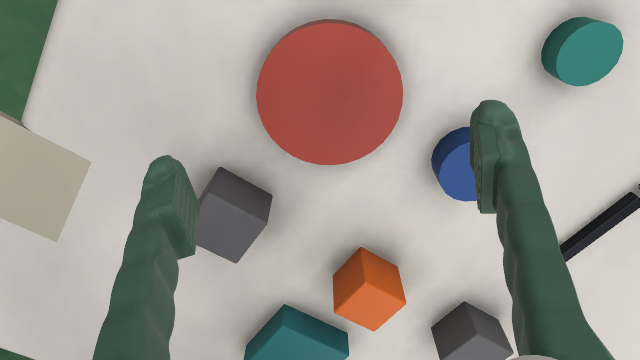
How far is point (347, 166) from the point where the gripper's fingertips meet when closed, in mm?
135

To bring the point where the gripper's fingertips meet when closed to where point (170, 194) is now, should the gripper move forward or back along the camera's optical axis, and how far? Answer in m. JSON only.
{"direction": "back", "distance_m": 0.027}

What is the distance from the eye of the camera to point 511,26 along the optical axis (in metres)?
0.255

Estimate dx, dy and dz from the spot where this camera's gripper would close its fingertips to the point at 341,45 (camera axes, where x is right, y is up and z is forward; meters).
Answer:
(0.011, 0.076, 0.070)

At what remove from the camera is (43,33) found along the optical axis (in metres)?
0.984

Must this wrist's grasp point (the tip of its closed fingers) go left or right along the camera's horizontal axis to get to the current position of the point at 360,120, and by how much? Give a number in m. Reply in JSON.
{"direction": "right", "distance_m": 0.026}

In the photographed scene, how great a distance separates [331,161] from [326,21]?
9.7cm

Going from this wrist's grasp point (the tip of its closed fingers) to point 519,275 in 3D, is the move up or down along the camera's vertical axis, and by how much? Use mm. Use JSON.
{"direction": "down", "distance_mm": 31}

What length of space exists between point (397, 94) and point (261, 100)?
0.092m

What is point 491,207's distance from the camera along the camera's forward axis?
14.1 centimetres

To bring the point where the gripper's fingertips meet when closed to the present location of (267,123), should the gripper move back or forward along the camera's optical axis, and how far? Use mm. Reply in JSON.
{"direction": "forward", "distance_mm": 97}

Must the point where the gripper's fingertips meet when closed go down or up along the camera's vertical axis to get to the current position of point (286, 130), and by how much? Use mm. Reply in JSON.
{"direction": "up", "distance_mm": 26}

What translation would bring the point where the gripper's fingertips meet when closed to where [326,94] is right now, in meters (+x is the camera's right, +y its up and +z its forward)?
(0.002, 0.049, 0.086)

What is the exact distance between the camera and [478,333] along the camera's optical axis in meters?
0.355

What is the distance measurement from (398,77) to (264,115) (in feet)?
0.309

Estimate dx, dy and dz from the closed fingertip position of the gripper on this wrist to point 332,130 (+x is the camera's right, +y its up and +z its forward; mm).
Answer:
(6, 26, 100)

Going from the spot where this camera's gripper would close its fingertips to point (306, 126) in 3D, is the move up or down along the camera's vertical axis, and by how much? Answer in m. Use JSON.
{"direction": "up", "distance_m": 0.029}

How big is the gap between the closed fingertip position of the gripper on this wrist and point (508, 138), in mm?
75

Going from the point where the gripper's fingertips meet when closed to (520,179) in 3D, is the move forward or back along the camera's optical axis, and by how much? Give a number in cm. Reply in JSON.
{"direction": "back", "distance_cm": 5.8}

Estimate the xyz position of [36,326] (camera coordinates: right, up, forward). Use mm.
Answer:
(-299, -154, 410)
